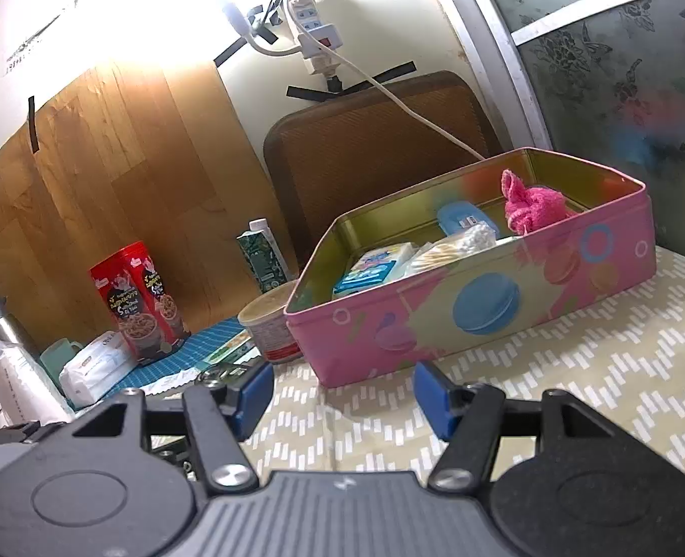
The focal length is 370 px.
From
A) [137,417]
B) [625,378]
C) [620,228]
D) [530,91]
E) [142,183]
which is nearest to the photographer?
[137,417]

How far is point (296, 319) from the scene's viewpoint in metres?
0.265

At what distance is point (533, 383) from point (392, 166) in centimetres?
43.4

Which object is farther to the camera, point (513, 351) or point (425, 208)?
point (425, 208)

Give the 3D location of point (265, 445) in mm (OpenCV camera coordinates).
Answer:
(-56, 121, 249)

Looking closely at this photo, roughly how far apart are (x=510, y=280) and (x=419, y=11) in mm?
544

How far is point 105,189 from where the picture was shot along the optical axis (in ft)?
1.859

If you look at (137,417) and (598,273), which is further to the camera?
(598,273)

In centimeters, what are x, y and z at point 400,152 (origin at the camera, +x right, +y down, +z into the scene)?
(8.9, -19.5, 55.0)

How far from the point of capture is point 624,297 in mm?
212

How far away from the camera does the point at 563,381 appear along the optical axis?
0.601 feet

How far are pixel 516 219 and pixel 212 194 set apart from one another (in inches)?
18.36

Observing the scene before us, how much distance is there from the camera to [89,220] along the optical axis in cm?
58.2

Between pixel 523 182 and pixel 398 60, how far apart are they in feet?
0.955

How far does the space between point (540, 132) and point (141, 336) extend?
0.727m

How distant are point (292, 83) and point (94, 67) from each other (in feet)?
1.257

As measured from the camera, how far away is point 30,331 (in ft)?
1.899

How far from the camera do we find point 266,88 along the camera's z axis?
21.55 inches

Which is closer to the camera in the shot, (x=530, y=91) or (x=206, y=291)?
(x=530, y=91)

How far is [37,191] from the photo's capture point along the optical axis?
0.550 m

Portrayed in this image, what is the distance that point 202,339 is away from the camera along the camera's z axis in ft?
1.808

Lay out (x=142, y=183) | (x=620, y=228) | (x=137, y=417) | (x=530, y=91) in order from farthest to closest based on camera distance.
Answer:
(x=142, y=183), (x=530, y=91), (x=620, y=228), (x=137, y=417)

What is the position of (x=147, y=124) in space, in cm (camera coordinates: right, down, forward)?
(-33.3, -26.2, 53.7)
